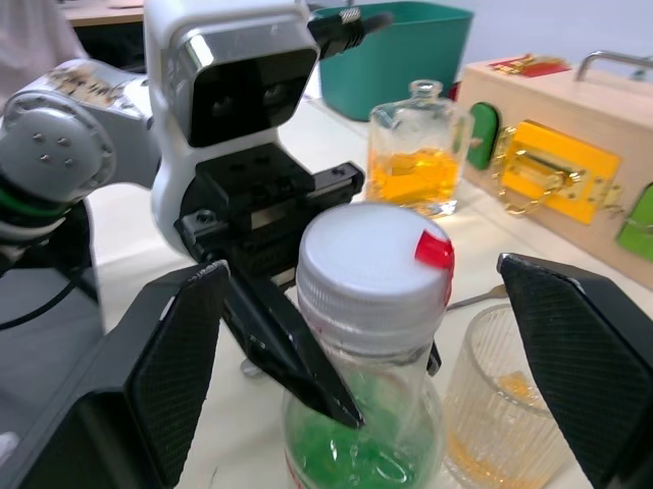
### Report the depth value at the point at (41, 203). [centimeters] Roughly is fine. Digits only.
23

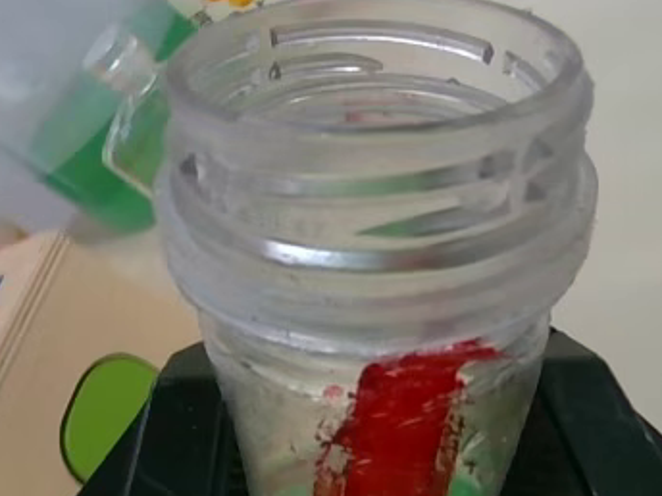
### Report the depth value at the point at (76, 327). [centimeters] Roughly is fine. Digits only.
25

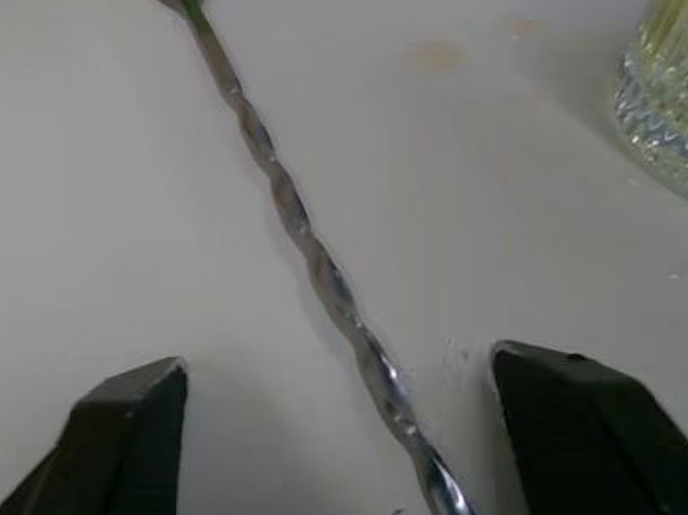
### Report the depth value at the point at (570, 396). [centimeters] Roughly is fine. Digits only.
8

